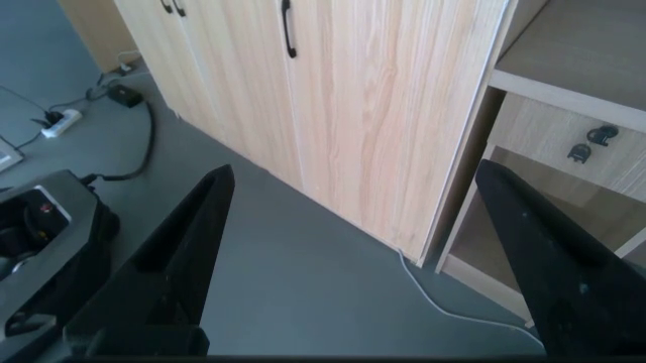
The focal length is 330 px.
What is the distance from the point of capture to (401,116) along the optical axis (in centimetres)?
65.4

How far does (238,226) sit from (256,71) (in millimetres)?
502

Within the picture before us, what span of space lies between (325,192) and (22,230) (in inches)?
34.96

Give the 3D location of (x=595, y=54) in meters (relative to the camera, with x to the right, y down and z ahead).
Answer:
(0.414, -0.209, 0.508)

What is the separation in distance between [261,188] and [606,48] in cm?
95.5

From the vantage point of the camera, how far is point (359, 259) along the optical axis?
3.320 ft

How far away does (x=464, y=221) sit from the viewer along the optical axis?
0.80 m

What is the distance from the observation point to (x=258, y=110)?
3.115 feet

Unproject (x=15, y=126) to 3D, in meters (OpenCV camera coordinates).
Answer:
(-1.333, -0.278, 1.414)

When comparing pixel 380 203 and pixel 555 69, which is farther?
pixel 380 203

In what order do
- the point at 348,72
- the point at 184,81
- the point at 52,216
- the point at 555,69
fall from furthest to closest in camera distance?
the point at 184,81 > the point at 52,216 > the point at 348,72 > the point at 555,69

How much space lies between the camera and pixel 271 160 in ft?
3.62

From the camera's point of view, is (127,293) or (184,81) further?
(184,81)

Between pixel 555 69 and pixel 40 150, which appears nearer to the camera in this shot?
pixel 555 69

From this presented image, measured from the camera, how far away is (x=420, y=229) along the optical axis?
850 millimetres

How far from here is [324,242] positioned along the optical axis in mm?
1047

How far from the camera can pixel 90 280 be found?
906 millimetres

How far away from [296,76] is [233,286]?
0.62 meters

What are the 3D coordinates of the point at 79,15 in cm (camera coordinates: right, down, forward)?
(-108.2, -77.2, 143.8)

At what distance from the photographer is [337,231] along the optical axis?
1.07 metres

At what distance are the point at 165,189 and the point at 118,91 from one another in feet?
2.09

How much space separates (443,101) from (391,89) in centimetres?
10.2

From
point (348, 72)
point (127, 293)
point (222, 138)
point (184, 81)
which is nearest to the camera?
point (127, 293)
